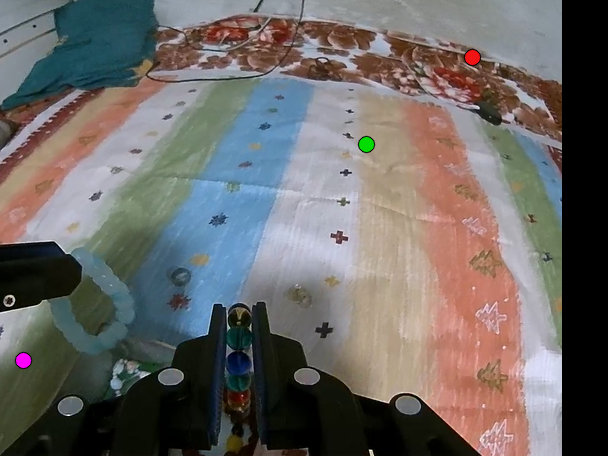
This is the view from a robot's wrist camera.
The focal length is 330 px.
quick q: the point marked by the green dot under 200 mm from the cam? no
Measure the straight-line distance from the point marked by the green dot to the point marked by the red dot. approx 654 mm
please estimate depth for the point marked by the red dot I'd estimate 764 mm.
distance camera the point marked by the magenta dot It's 223 mm away.
